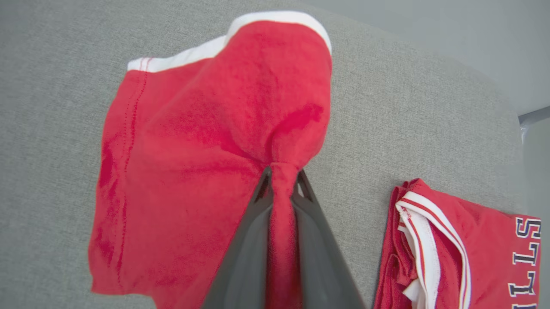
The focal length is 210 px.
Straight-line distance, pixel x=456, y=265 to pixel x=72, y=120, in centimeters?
Estimated: 36 centimeters.
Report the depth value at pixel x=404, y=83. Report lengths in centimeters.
It's roughly 26 centimeters from the lens.
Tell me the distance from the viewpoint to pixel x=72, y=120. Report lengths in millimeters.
181 millimeters.
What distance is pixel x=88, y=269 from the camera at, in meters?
Looks like 0.16 meters.
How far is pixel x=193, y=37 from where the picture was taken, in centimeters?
Roughly 22 centimeters from the viewpoint.
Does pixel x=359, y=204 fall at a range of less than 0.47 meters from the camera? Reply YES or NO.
YES
